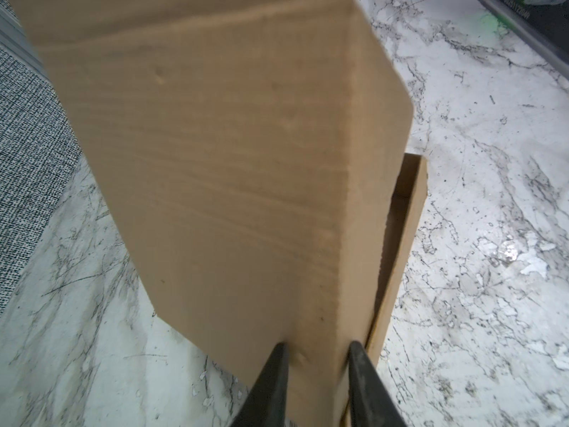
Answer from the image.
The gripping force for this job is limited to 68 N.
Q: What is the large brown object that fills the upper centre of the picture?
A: It is a cardboard box.
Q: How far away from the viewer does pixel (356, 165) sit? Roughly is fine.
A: about 6 centimetres
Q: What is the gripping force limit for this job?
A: The limit is 68 N.
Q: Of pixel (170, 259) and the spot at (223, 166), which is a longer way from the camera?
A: pixel (170, 259)
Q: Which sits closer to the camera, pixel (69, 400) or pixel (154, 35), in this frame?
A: pixel (154, 35)
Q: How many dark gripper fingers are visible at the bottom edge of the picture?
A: Two dark gripper fingers are visible.
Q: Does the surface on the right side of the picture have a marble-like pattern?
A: Yes, it does.
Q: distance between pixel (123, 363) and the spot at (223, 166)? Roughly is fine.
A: about 24 centimetres
